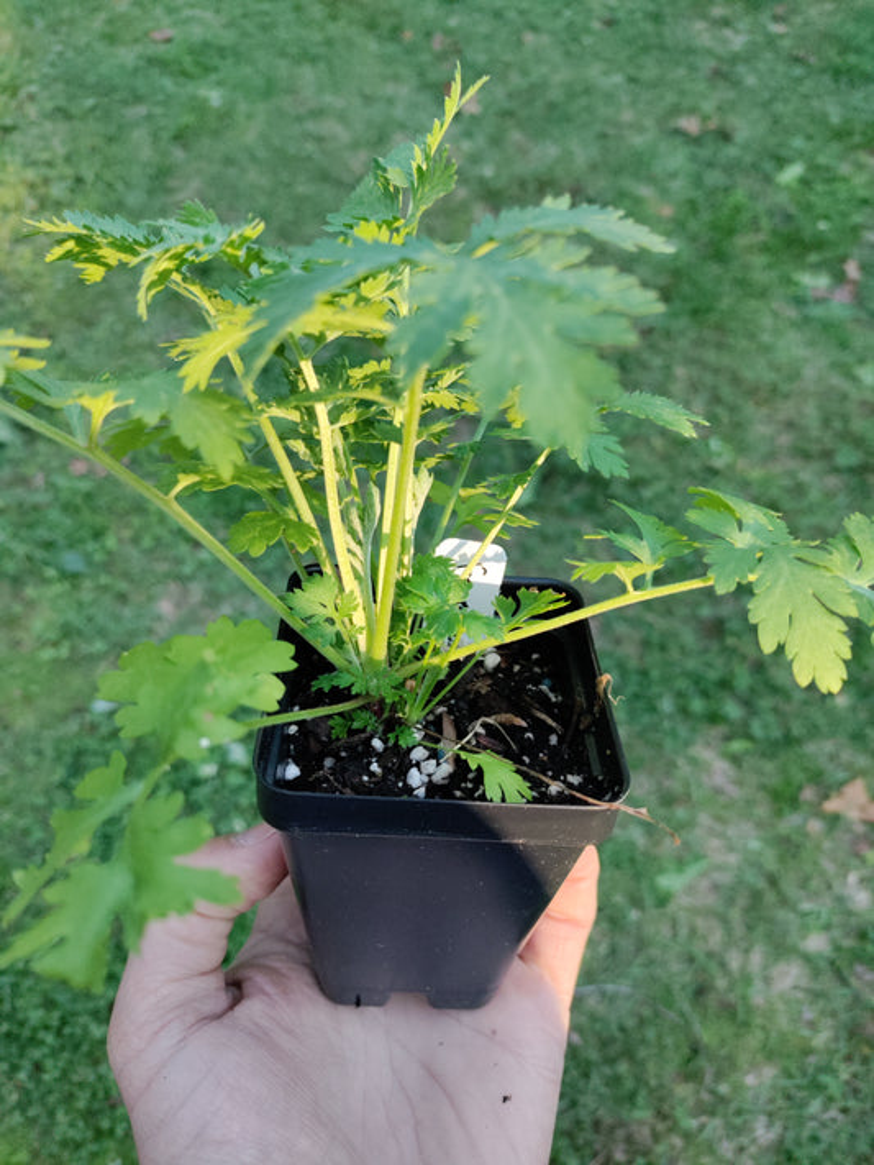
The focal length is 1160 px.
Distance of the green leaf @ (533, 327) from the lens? 19.2 cm
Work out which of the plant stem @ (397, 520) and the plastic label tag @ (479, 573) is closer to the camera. the plant stem
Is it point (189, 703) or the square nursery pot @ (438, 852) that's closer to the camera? point (189, 703)
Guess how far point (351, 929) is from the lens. 30.8 cm
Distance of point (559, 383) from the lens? 18.9 cm
